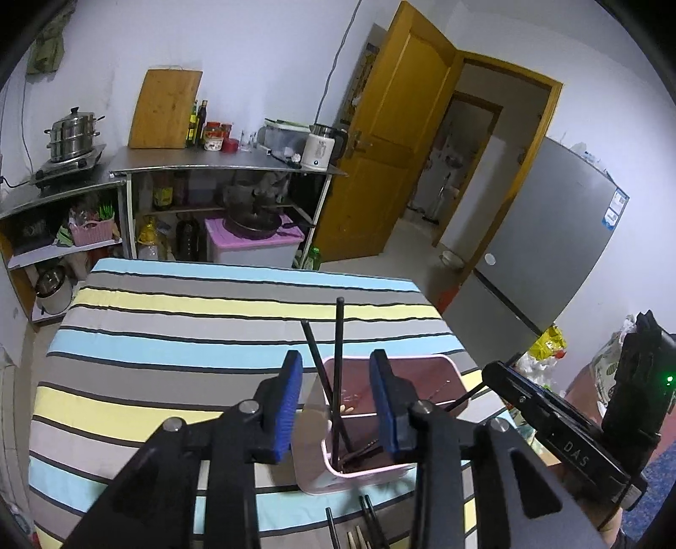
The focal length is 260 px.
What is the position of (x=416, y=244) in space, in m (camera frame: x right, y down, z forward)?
(0.956, -0.531, 2.888)

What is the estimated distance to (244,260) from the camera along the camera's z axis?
1.305 m

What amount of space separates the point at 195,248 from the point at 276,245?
0.539m

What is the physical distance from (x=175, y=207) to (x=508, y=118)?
3.162 metres

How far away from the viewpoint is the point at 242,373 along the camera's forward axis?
12.16 inches

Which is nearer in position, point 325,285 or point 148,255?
point 325,285

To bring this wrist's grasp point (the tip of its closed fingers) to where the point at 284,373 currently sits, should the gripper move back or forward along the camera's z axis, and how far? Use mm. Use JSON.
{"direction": "back", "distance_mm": 29}

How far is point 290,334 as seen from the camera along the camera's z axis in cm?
39.1

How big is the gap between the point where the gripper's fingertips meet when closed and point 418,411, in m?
0.063

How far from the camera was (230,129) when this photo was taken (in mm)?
1173

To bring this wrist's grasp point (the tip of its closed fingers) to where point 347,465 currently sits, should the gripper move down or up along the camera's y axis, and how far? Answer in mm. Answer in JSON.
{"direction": "down", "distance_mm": 161}

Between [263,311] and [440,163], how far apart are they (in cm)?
388.5

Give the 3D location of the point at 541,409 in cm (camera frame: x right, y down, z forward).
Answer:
(12.8, 7.3, 10.9)

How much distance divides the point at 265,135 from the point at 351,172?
57.0 centimetres

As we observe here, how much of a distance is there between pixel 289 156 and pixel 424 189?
2791 millimetres

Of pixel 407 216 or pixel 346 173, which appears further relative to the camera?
pixel 407 216

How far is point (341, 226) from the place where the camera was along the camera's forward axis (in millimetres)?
1759

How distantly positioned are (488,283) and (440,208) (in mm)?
2903

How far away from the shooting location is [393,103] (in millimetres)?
1266

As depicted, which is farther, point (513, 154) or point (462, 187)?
point (462, 187)

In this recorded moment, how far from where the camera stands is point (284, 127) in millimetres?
1158

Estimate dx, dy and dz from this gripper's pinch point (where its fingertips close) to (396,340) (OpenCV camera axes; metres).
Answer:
(0.112, 0.055, 0.321)

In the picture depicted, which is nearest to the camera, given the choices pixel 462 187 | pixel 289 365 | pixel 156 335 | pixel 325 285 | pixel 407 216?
pixel 289 365

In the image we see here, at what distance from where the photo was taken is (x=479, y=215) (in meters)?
2.516

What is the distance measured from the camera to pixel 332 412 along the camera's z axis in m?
0.168

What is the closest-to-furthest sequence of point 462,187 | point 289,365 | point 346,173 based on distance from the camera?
point 289,365 → point 346,173 → point 462,187

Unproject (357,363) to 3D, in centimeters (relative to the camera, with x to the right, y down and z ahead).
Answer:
(2.0, 6.5, 22.2)
